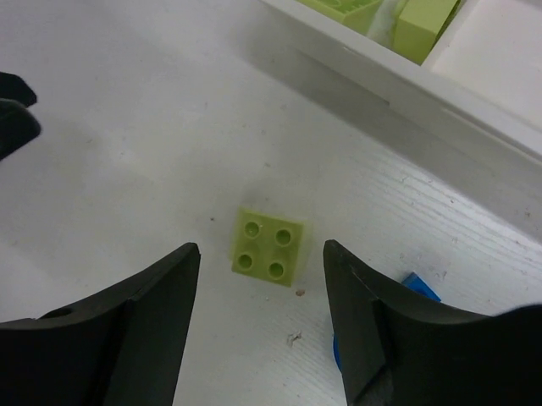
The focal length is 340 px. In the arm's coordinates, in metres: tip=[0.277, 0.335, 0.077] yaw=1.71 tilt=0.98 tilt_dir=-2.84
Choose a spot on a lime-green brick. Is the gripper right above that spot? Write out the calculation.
Lime-green brick: pixel (266, 253)
Going straight down, the gripper lands at: (267, 247)
Gap right in the picture ~ -0.001 m
Gap up in the picture ~ -0.002 m
Picture right, in the arm's axes = (cos(yaw), sin(yaw)) = (cos(1.71), sin(1.71)) = (-0.139, 0.990)
Picture up, in the arm's axes = (-sin(yaw), cos(yaw)) = (-0.990, -0.139)
Move = gap right * picture right + gap up * picture up = -0.001 * (-0.139, 0.990) + (-0.002) * (-0.990, -0.139) = (0.002, -0.001) m
Target = tip + move = (0.277, 0.335) + (0.002, -0.001) = (0.279, 0.334) m
Length of the move = sqrt(0.002**2 + (-0.001)**2) = 0.002 m
Lined up (within 0.02 m)? 0.002 < 0.02, so yes
